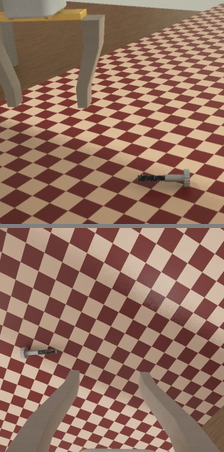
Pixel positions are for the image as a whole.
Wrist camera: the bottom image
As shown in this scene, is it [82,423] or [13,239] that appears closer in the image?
[13,239]

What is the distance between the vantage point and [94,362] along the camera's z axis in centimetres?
28.2

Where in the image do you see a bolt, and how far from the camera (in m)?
[27, 352], 0.255 m

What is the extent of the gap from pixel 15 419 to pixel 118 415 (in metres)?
0.213

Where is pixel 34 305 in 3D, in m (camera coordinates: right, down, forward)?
(-0.118, -0.052, 0.240)

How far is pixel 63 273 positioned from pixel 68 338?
9.9 centimetres

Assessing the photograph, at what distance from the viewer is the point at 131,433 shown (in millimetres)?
352

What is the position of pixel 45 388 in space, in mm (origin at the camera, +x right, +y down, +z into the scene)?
(-127, 91, 299)

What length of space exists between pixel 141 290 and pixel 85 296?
84 millimetres

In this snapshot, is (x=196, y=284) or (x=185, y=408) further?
(x=185, y=408)

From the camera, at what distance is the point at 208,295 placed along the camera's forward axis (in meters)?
0.246

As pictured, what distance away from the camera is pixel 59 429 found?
34.1 centimetres

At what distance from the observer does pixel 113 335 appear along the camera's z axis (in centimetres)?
26.4

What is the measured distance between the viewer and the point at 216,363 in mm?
292

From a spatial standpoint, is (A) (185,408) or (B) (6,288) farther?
(A) (185,408)

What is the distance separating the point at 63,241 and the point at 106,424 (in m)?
0.337

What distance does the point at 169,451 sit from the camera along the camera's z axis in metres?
0.379

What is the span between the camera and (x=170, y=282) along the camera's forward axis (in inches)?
9.30
